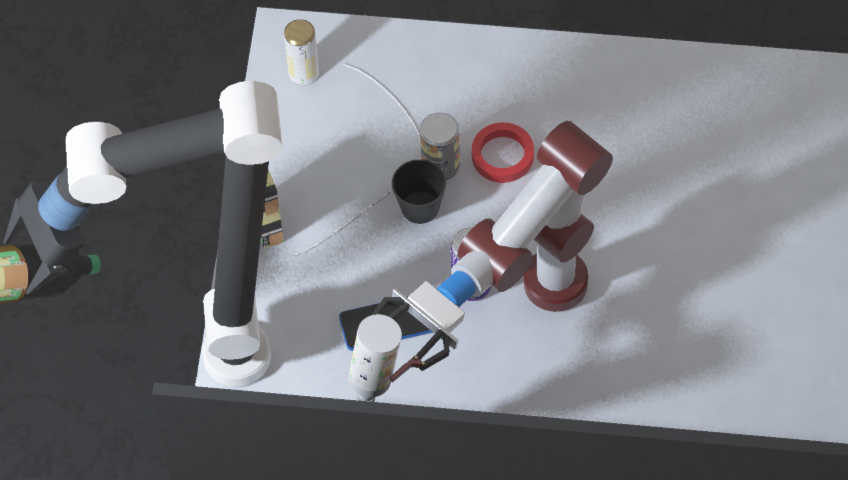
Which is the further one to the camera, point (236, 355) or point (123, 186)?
point (236, 355)

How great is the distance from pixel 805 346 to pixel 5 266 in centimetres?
132.6

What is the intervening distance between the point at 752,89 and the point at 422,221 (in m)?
0.624

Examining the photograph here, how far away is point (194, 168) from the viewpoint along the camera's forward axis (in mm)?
6369

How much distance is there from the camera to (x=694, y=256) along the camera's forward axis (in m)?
5.406

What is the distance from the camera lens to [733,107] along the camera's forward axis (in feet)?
18.206

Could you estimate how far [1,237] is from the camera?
630.3cm

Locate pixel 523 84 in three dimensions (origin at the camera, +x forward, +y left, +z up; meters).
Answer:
(5.583, -0.172, 0.268)

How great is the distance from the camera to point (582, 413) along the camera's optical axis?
207.37 inches

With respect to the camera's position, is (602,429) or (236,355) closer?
(602,429)

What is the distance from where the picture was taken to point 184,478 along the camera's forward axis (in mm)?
5189

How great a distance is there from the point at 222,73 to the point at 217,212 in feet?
1.055

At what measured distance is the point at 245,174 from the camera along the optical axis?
477.2 centimetres

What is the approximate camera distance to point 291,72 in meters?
5.569

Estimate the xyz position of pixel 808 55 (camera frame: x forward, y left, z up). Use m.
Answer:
(5.597, -0.665, 0.319)

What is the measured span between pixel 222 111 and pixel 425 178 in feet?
2.647

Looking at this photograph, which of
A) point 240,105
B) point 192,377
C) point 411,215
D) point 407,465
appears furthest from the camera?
point 192,377

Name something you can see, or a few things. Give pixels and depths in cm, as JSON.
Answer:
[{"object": "can", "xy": [301, 52], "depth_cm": 549.9}]
